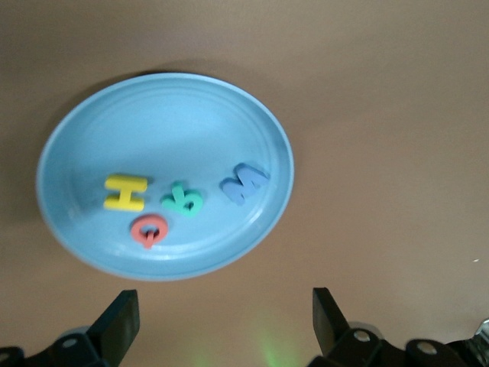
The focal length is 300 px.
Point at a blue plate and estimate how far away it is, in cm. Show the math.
Pixel: (252, 130)
Opposite edges: (36, 186), (293, 167)
Size in pixels = √((293 - 36)² + (186 - 167)²) = 258 px
Physical size ≈ 19.4 cm
Depth = focal length × physical size / size in pixels = 300 × 19.4 / 258 = 22.6 cm
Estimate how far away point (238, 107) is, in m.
0.226
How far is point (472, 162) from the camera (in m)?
0.367
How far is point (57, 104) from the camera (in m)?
0.200
